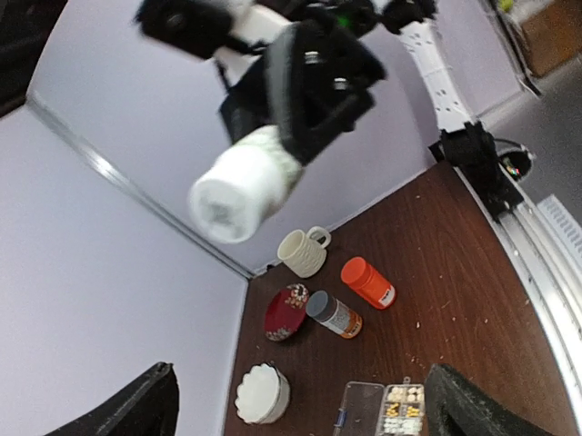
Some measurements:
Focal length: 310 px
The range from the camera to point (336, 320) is 51.4 cm.
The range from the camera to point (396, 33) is 42.3 cm.
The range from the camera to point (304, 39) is 13.6 cm.
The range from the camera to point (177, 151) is 76.3 cm.
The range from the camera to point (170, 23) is 13.0 cm.
